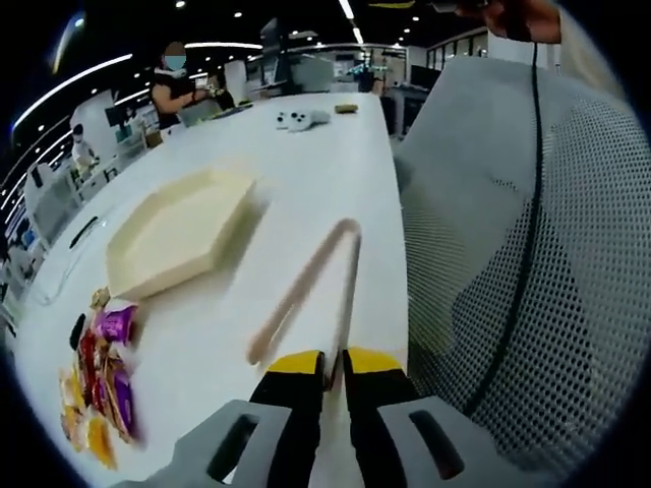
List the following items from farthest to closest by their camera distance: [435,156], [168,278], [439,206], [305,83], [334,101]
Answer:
[305,83]
[334,101]
[435,156]
[439,206]
[168,278]

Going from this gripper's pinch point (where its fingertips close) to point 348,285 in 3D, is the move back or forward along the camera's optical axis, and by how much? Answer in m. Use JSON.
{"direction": "forward", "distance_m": 0.034}

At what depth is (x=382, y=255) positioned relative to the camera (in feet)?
0.580

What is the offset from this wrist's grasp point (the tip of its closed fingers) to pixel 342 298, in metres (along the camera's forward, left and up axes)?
(0.026, -0.012, 0.016)

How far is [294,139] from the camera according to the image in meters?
0.418

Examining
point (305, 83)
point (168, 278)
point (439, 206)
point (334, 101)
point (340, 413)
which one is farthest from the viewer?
point (305, 83)

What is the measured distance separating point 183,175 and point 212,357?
1.304 feet

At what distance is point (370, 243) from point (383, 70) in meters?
5.248

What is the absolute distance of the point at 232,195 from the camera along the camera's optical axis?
0.235 m

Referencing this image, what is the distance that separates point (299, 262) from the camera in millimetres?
176

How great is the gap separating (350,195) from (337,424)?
0.727 ft

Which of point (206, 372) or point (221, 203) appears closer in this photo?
point (206, 372)

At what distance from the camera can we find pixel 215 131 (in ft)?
2.137

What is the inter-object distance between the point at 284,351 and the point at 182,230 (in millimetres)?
187

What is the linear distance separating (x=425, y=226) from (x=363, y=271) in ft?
0.324

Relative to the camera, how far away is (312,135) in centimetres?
43.2

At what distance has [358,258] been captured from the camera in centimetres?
17.6

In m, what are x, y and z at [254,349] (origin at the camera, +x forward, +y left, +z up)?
(0.124, 0.049, -0.065)

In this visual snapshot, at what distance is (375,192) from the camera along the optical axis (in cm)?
24.6

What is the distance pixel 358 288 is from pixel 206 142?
65.8 centimetres

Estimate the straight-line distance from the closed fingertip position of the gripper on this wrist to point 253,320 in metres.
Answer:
0.053

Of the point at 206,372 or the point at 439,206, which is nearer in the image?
the point at 206,372

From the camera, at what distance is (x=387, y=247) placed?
183 mm

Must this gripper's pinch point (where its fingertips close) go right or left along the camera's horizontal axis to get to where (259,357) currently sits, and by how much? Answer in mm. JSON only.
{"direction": "left", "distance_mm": 42}

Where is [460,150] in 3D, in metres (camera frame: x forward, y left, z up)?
(0.195, -0.149, 0.112)

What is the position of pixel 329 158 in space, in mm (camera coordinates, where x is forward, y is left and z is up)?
(329, 1, 148)

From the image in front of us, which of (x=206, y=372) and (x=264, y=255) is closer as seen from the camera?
(x=206, y=372)
